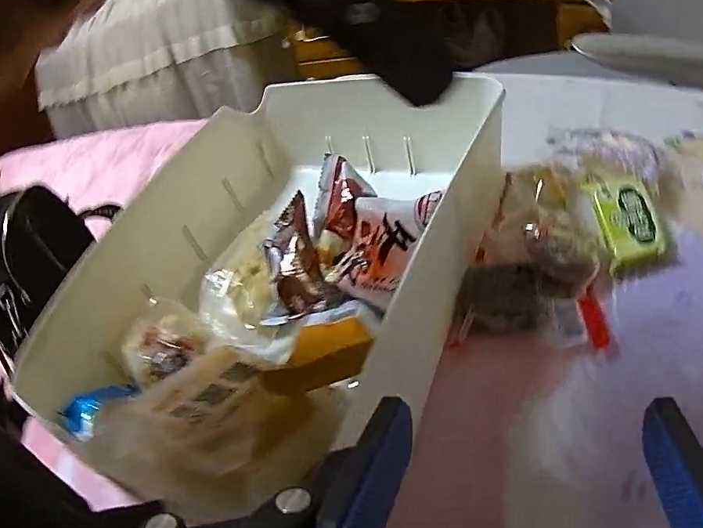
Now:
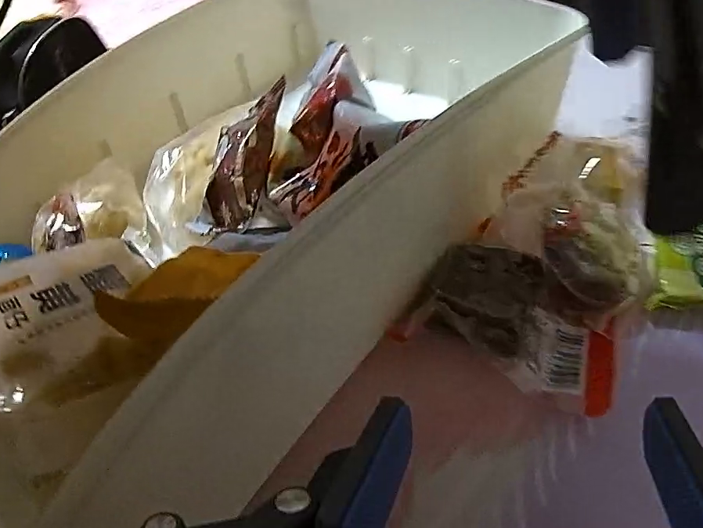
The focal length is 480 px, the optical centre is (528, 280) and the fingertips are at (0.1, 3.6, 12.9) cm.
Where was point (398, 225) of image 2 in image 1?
[441, 268]
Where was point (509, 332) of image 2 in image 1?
[528, 316]
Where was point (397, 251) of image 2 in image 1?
[443, 286]
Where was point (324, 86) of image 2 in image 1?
[336, 190]
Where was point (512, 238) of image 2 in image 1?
[507, 256]
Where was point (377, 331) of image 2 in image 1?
[440, 347]
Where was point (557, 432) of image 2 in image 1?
[582, 366]
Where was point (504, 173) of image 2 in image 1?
[489, 214]
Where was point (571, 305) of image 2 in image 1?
[560, 286]
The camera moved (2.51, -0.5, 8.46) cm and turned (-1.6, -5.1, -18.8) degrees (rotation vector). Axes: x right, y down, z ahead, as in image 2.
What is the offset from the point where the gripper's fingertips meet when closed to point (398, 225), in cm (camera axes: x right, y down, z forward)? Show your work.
In image 1: (441, 268)
Lens distortion: small
With the camera's turn undone = (441, 268) rotated by (1.6, 5.1, 18.8) degrees = (494, 235)
Shift in x = 494 - 398 = 96 px
Pixels from centre = 494 - 528 = -34 px
Depth = (focal length * move right - pixels from centre * move ahead) / shift = (480 * 2.51 - (-34) * 8.46) / 96 = (1204.8 - (-287.64)) / 96 = 1492.44 / 96 = 15.5 cm
Right of the camera ≈ -4.4 cm
Down from the camera ≈ -1.8 cm
Offset = (right, down, depth) - fingertips = (-4.4, -1.8, 15.5) - (0.1, 3.6, 12.9) = (-4.5, -5.4, 2.6) cm
Would closing now pinch that exact spot? no
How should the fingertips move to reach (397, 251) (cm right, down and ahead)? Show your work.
In image 1: (443, 286)
Lens distortion: small
With the camera's turn undone = (443, 286) rotated by (1.6, 5.1, 18.8) degrees = (490, 252)
Shift in x = 490 - 397 = 93 px
Pixels from centre = 490 - 528 = -38 px
Depth = (focal length * move right - pixels from centre * move ahead) / shift = (480 * 2.51 - (-38) * 8.46) / 93 = (1204.8 - (-321.48)) / 93 = 1526.28 / 93 = 16.4 cm
Right of the camera ≈ -4.6 cm
Down from the camera ≈ -1.0 cm
Offset = (right, down, depth) - fingertips = (-4.6, -1.0, 16.4) - (0.1, 3.6, 12.9) = (-4.7, -4.6, 3.5) cm
Would closing now pinch that exact spot? no
